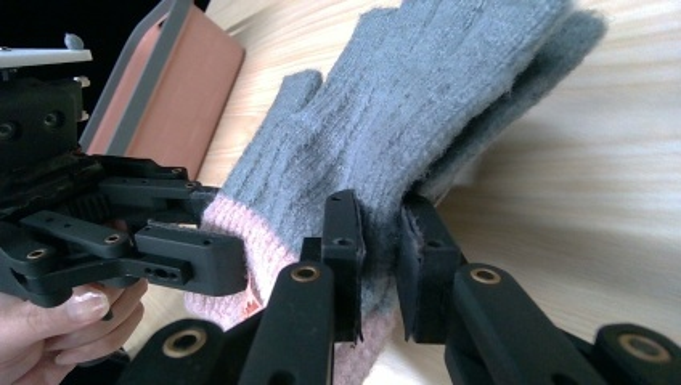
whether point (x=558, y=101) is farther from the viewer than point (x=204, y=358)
yes
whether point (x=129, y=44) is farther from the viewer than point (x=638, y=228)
yes
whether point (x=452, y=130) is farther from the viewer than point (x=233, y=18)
no
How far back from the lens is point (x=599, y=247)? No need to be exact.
roughly 12 cm
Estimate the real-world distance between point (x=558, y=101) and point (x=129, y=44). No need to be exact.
roughly 53 cm
